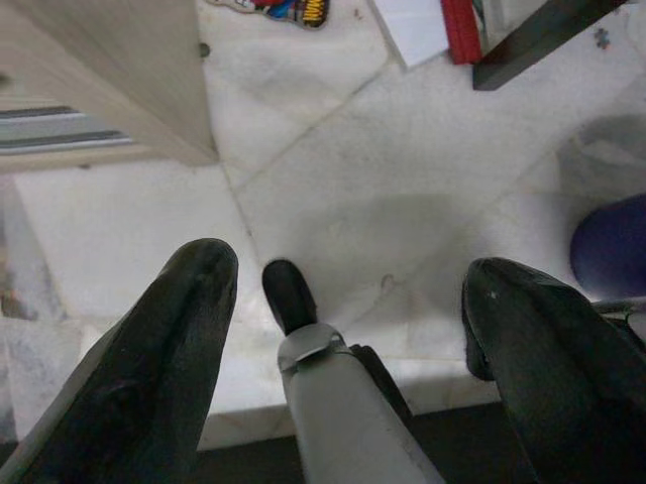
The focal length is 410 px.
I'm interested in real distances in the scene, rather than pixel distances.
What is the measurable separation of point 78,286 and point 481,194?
67.7 centimetres

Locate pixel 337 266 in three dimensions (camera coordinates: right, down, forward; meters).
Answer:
(0.021, 0.038, 0.682)

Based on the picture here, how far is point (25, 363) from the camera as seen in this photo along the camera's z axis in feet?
2.164

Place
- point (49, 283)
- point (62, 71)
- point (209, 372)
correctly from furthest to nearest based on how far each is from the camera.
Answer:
1. point (49, 283)
2. point (62, 71)
3. point (209, 372)

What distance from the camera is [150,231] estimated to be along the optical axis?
0.657m

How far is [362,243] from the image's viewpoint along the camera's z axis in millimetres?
683

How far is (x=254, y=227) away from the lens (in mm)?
666

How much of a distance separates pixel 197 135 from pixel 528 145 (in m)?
0.527

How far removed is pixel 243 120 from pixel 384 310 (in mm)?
385

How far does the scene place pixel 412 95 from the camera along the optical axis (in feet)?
2.202

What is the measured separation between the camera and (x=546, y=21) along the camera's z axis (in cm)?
49.4

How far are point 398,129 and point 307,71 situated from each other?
17.4 centimetres

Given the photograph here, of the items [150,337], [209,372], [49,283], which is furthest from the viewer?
[49,283]

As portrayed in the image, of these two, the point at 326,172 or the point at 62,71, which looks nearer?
the point at 62,71

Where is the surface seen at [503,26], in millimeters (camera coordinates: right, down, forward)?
(282, -344, 644)

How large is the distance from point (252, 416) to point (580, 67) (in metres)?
0.797

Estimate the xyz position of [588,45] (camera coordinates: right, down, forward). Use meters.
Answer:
(0.438, -0.329, 0.675)

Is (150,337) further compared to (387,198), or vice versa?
(387,198)

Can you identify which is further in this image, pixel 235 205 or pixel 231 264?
pixel 235 205

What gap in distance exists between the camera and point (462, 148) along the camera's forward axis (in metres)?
0.680

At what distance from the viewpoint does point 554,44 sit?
51.1cm

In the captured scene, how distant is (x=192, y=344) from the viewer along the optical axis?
2.83 inches

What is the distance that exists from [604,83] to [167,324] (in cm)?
83.9
